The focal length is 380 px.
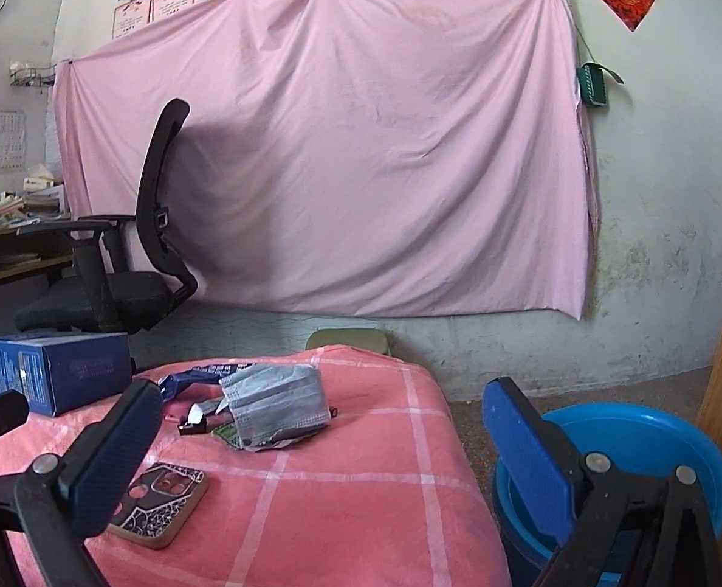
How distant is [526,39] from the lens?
2.909 feet

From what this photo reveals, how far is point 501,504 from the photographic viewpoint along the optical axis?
26.2 cm

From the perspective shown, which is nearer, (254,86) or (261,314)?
(254,86)

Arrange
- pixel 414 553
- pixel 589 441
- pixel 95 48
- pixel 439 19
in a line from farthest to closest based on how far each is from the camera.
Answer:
pixel 95 48 > pixel 439 19 > pixel 589 441 > pixel 414 553

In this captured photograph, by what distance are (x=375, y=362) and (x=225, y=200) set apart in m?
0.873

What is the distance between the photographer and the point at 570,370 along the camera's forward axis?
3.869 ft

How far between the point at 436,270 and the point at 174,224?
2.790 ft

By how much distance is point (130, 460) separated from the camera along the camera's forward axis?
75 millimetres

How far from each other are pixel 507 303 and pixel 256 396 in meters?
1.005

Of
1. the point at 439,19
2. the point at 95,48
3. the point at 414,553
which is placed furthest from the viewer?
the point at 95,48

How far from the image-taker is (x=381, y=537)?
0.581 ft

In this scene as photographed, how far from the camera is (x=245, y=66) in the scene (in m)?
0.982

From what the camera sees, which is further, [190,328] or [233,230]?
[190,328]

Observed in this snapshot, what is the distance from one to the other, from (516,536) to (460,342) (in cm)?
98.2

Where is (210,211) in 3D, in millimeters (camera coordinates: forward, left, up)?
(1094, 473, 258)

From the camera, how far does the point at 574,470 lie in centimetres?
6.7

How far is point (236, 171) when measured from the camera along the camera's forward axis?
1065 mm

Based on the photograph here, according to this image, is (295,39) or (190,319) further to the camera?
(190,319)

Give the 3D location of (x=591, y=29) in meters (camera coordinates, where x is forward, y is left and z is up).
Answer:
(0.876, -0.855, 0.897)

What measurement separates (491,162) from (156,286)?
1018 millimetres

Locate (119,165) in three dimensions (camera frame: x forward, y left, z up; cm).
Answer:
(105.0, 83.6, 44.8)

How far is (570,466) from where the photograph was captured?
2.70 inches

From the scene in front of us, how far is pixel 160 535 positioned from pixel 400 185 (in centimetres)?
101.9
